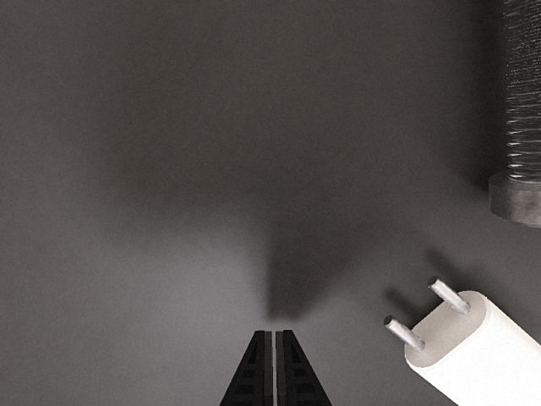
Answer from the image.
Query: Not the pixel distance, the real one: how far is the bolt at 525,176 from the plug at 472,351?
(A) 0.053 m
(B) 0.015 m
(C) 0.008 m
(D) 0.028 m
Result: A
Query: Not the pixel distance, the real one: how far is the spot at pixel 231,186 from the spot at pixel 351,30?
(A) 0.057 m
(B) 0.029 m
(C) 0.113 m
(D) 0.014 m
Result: A
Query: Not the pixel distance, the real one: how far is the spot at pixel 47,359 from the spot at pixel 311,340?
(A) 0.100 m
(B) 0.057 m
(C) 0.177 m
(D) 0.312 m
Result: A
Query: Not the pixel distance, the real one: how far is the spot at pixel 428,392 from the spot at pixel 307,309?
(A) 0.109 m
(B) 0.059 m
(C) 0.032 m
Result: B
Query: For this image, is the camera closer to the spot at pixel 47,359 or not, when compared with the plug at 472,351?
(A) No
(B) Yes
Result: A
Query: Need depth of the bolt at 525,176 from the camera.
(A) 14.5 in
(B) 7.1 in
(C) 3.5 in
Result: C
